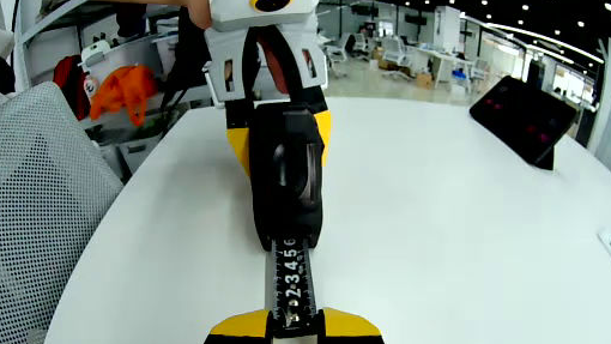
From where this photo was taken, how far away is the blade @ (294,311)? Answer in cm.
11.8 cm
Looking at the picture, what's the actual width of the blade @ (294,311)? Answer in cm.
2.1 cm
